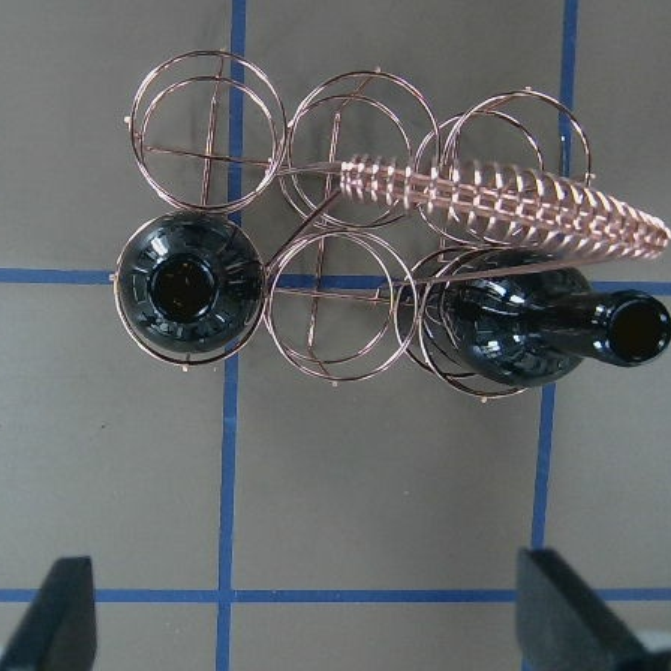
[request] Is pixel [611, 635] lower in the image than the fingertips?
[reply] yes
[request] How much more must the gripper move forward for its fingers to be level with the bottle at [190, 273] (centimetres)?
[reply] 9.2 centimetres
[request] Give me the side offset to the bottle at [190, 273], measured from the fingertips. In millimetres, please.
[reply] 33 millimetres to the left
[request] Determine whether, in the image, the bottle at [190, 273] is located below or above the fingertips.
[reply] above
